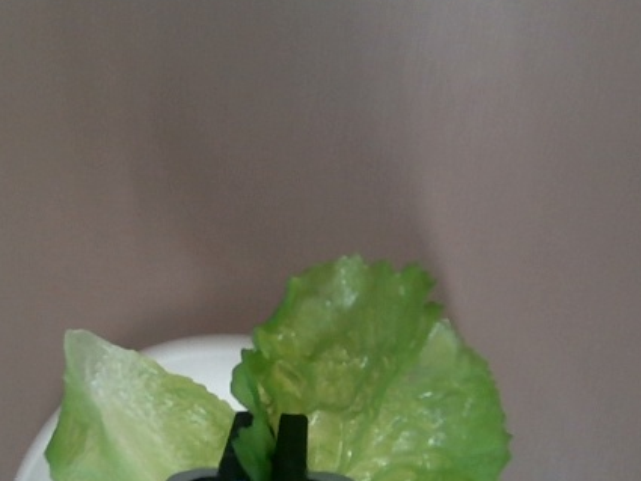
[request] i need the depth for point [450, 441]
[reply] ~158 millimeters
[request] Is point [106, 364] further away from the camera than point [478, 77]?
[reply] No
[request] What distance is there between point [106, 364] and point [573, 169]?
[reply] ~207 millimeters
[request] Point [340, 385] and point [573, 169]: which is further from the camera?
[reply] Point [573, 169]
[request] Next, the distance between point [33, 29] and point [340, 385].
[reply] ~264 millimeters
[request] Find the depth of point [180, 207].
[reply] ~287 millimeters
